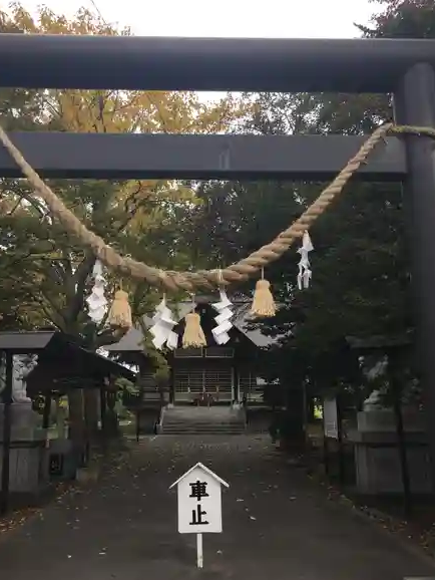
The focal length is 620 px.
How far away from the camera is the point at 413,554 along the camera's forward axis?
7.04 metres

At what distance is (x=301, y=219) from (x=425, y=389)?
1706mm

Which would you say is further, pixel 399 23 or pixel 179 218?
pixel 179 218

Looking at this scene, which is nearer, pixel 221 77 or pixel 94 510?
pixel 221 77

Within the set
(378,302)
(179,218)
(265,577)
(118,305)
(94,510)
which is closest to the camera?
(118,305)

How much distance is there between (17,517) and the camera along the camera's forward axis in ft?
32.1

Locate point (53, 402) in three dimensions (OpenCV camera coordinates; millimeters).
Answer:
(-7815, 5377, 29684)

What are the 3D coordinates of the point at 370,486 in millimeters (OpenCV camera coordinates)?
(2753, 3531, 11293)

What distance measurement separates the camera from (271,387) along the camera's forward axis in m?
21.1

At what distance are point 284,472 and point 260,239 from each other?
576 centimetres

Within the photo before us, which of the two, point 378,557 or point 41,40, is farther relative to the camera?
point 378,557

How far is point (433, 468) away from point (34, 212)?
1240 centimetres

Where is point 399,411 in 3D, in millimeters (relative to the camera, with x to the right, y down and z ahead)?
(2646, 1772, 9119)

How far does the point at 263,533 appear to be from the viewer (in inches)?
331

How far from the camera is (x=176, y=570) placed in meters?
6.41

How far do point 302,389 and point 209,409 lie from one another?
1615 centimetres

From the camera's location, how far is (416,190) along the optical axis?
207 inches

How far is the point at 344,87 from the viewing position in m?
5.72

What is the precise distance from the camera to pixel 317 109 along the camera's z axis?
46.8 feet

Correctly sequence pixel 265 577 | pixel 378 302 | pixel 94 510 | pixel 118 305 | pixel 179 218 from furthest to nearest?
pixel 179 218 → pixel 94 510 → pixel 378 302 → pixel 265 577 → pixel 118 305

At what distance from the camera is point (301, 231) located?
4959 millimetres

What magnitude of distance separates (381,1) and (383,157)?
7.11 m

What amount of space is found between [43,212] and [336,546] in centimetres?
949
